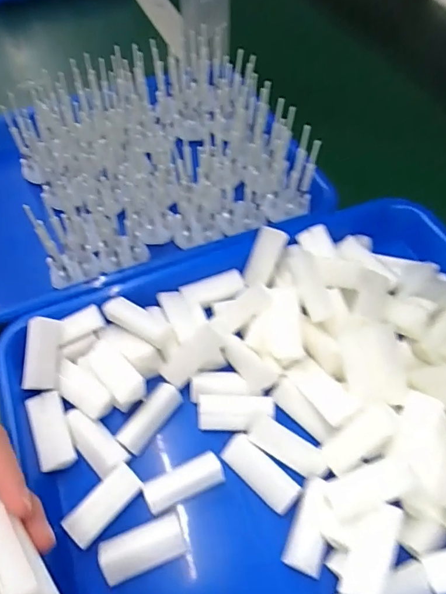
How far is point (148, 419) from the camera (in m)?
0.280
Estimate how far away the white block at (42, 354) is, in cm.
30.3
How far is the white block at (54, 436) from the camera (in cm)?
28.3
